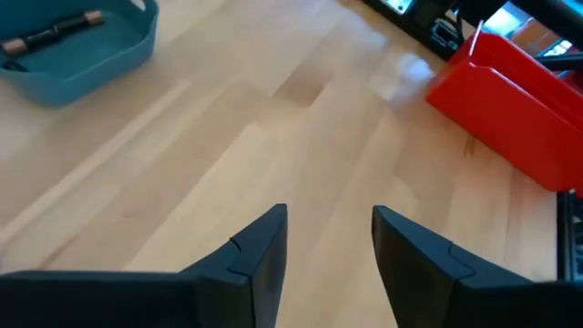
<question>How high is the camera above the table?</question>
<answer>Approx. 292 mm</answer>
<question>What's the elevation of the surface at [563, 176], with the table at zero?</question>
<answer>Approx. 36 mm</answer>
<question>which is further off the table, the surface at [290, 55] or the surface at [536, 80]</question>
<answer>The surface at [536, 80]</answer>
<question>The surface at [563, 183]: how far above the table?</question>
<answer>Approx. 26 mm</answer>
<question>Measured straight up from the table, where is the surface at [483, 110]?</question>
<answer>Approx. 47 mm</answer>
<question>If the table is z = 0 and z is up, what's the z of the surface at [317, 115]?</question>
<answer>Approx. 0 mm</answer>
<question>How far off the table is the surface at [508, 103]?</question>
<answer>Approx. 78 mm</answer>
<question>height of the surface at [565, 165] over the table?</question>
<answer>Approx. 53 mm</answer>
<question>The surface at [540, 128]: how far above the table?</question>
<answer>Approx. 75 mm</answer>
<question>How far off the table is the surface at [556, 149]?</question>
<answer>Approx. 64 mm</answer>
